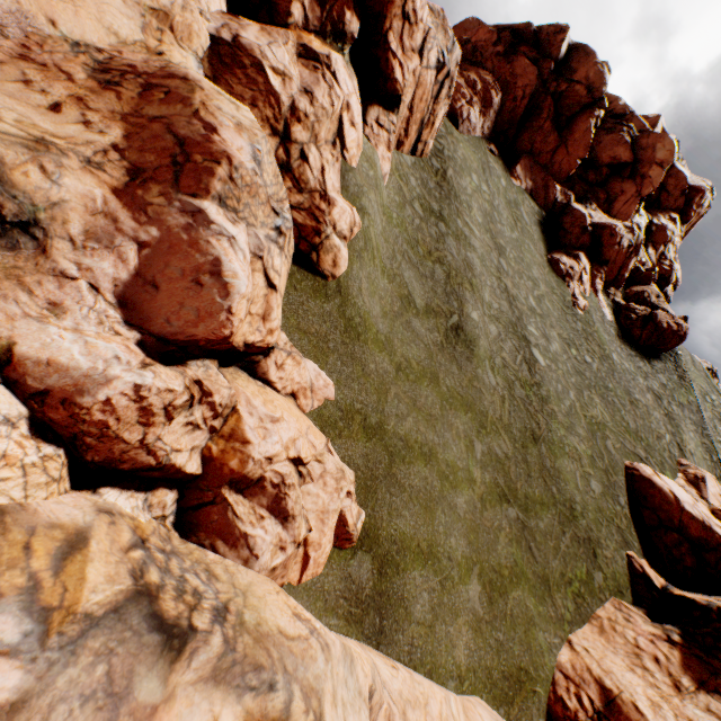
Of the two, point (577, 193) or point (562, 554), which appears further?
point (577, 193)

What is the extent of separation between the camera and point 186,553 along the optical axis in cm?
718

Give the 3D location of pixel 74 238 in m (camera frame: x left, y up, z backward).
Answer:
(4.87, 2.08, -6.14)

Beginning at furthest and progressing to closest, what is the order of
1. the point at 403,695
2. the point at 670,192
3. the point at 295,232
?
the point at 670,192
the point at 295,232
the point at 403,695

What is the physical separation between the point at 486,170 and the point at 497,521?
2656 centimetres

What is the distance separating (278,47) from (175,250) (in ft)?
31.4

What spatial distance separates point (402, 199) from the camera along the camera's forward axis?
19.0 meters

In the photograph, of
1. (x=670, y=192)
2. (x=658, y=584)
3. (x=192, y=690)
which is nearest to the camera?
(x=192, y=690)

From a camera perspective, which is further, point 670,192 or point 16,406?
point 670,192

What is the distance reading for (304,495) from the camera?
998 centimetres

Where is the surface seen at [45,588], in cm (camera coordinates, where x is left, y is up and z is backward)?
(378, -274, -433)

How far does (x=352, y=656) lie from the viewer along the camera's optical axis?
7641mm

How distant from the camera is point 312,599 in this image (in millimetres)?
9773

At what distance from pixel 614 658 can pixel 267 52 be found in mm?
26214

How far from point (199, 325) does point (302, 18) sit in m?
14.6

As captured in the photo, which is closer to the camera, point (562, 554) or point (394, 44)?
point (394, 44)

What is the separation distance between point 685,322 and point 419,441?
41804 mm

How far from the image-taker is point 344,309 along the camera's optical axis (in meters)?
13.1

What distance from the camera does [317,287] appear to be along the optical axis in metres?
12.4

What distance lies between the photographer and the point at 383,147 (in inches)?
695

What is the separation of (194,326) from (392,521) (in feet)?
30.3

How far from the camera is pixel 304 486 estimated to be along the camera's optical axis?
396 inches

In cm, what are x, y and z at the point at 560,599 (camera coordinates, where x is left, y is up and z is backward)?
(-917, -1098, -1653)
